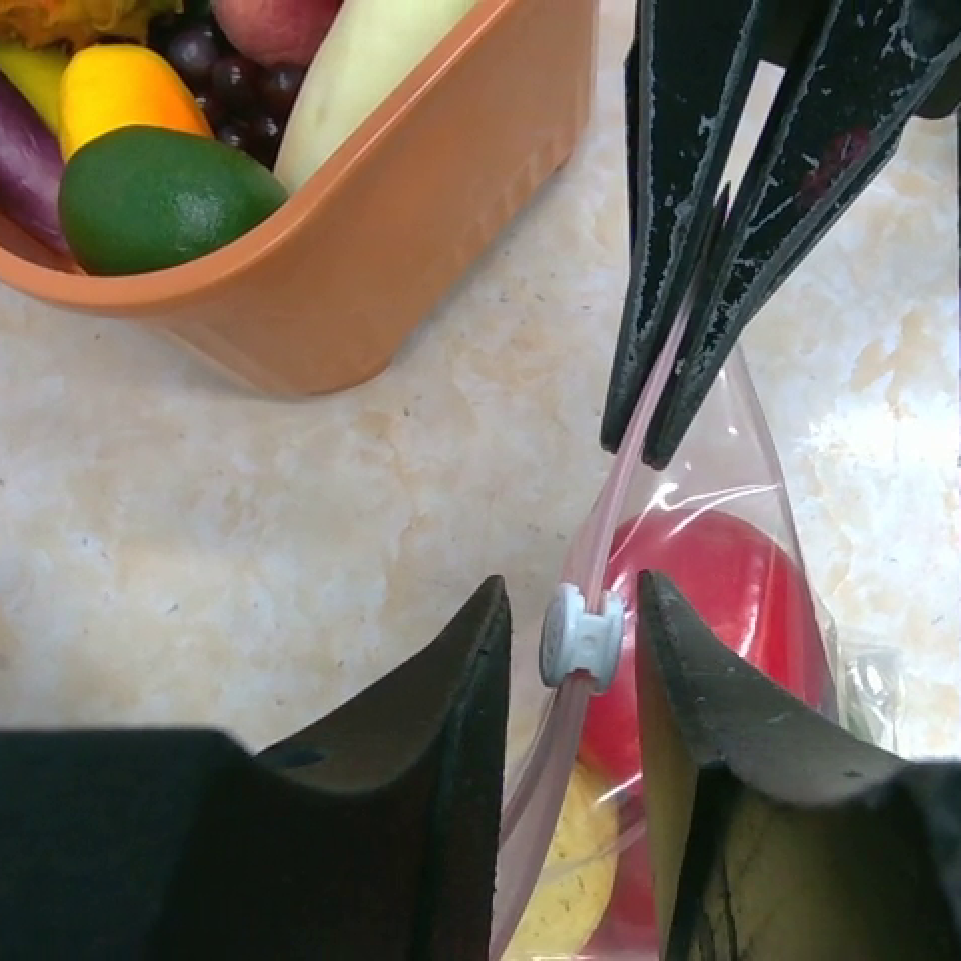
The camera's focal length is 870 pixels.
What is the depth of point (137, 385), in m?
0.427
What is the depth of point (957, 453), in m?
0.402
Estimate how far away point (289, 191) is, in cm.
31.7
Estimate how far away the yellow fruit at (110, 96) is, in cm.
32.5
